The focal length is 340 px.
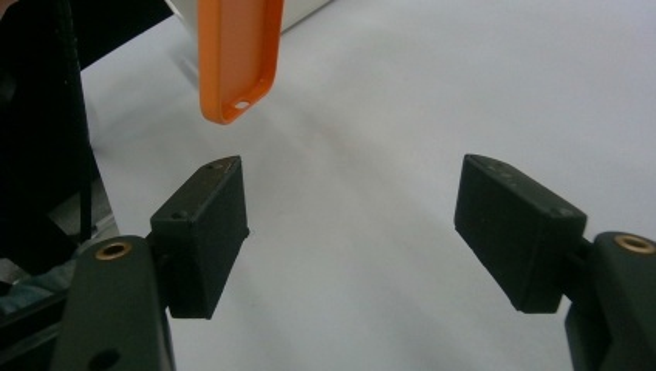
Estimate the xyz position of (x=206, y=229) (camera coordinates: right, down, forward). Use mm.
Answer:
(-27, 10, 76)

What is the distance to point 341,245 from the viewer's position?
19.8cm

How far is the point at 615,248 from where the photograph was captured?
67 mm

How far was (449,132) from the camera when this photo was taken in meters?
0.225

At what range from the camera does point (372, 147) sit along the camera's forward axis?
0.774 ft

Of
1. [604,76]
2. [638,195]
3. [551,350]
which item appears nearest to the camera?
[551,350]

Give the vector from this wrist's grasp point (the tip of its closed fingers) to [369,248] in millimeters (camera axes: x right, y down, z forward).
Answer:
(15, 29, 79)

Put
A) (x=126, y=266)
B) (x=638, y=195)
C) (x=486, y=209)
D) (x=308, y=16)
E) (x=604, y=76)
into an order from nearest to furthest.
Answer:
(x=126, y=266)
(x=486, y=209)
(x=638, y=195)
(x=604, y=76)
(x=308, y=16)

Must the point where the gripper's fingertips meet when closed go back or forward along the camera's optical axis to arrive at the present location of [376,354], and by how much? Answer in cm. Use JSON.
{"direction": "forward", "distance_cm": 4.5}

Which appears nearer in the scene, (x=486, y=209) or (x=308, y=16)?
(x=486, y=209)

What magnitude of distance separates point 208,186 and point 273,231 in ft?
0.447

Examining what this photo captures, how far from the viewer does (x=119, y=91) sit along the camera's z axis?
398 millimetres

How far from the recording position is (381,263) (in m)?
0.184

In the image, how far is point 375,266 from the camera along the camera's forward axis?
0.184 metres

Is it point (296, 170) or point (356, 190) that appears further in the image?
point (296, 170)

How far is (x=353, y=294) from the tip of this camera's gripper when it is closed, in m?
0.083

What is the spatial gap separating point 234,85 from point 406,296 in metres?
0.164

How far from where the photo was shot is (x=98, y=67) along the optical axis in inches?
18.04

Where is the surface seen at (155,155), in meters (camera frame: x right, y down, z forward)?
(-0.156, -0.027, 0.305)

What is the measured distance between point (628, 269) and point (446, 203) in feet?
0.440

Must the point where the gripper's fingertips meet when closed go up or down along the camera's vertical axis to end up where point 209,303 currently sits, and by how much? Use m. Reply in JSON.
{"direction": "down", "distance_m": 0.020}

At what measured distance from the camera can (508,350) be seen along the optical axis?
5.66 inches

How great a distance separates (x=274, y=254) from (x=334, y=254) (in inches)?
1.52

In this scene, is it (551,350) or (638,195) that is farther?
(638,195)

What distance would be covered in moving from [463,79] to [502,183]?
19.2 cm

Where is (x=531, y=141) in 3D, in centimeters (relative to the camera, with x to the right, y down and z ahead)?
(12.3, -2.6, 20.2)

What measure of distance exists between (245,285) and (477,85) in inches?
8.24
